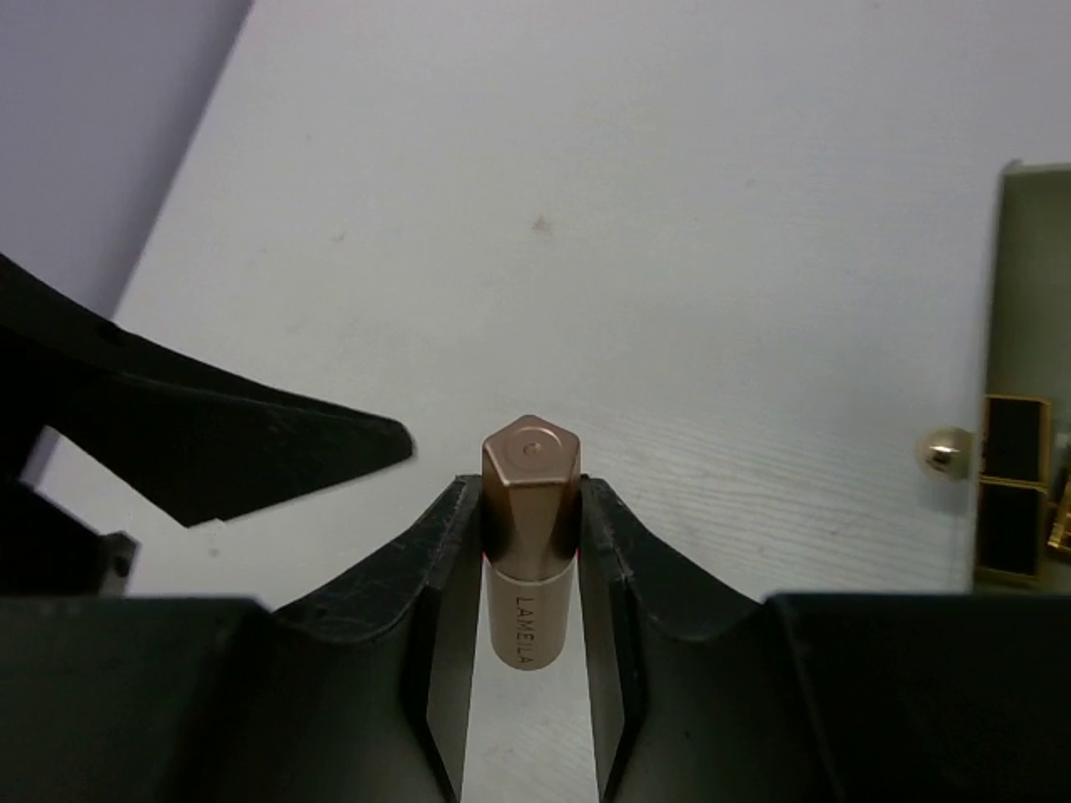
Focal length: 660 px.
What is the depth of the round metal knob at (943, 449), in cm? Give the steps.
Real size ≈ 2.0 cm
Endpoints: (943, 429), (943, 479)
Apparent size = 479 - 429 = 50 px
Depth = focal length × real size / apparent size = 660 × 2.0 / 50 = 26.4 cm
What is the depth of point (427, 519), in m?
0.115
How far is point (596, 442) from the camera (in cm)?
39.3
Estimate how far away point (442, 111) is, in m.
0.541
